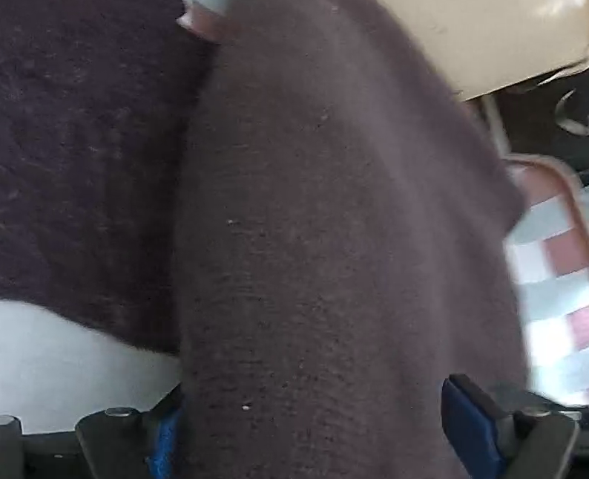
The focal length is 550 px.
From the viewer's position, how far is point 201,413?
0.120 metres

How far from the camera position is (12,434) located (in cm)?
8.7

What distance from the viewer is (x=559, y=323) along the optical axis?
0.816 metres

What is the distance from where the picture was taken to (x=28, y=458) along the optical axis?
3.28 inches

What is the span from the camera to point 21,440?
8.6 cm

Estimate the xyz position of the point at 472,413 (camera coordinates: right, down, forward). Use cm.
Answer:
(3.8, 3.7, 11.1)

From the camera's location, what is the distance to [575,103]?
968 millimetres

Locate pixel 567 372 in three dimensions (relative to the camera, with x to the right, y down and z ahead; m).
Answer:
(0.434, 0.207, 0.785)

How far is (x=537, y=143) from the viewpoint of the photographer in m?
0.988

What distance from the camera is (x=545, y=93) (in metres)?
0.989

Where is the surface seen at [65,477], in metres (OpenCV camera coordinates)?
(-0.041, 0.041, 0.085)

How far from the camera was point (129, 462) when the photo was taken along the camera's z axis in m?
0.082
